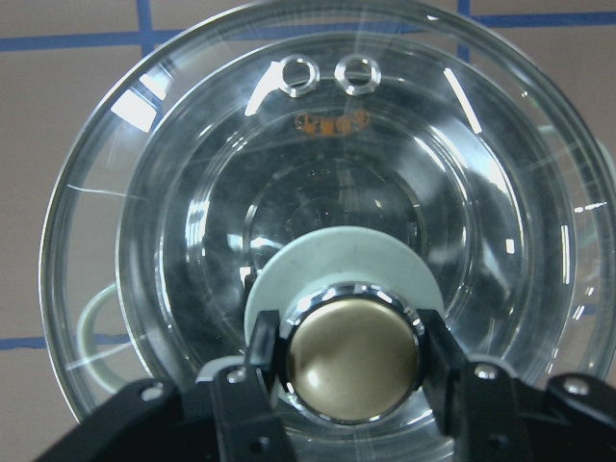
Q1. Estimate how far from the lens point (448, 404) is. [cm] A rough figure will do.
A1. 11 cm.

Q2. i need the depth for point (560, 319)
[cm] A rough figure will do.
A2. 20 cm.

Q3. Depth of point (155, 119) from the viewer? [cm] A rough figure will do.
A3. 18 cm.

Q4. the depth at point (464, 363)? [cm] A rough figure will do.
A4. 12 cm.

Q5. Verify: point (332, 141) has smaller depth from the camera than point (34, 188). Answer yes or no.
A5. Yes.

